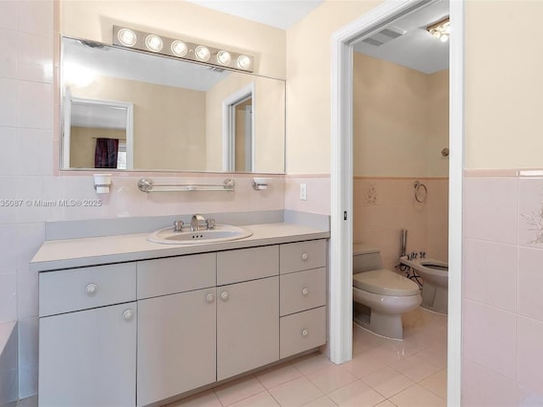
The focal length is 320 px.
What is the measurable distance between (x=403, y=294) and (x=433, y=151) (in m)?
1.75

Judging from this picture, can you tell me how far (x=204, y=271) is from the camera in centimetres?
162

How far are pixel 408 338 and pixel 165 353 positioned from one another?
1719mm

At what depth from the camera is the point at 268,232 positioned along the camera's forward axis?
198cm

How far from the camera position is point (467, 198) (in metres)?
1.23

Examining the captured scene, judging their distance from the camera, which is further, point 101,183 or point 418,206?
point 418,206

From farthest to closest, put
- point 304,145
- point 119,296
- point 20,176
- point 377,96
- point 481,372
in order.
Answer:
1. point 377,96
2. point 304,145
3. point 20,176
4. point 119,296
5. point 481,372

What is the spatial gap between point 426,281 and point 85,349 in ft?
8.59

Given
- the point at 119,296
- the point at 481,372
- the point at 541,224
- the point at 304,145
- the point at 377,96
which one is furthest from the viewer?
the point at 377,96

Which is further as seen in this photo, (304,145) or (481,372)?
(304,145)

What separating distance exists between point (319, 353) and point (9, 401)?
5.50ft

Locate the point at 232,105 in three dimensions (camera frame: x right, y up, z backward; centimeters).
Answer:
(-27, 70, -227)

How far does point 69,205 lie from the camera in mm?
1799

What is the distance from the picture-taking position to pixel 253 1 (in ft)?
6.83

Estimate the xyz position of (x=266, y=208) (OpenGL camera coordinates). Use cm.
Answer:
(-4, -4, -238)

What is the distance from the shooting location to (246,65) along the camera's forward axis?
2295mm

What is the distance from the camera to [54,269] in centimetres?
133

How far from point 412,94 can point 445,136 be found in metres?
0.54

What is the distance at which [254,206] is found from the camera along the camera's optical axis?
7.68ft

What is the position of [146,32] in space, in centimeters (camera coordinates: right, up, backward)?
(-77, 105, -199)

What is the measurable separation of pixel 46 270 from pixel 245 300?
91cm

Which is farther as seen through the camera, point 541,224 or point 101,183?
point 101,183

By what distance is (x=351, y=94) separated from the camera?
1952 millimetres
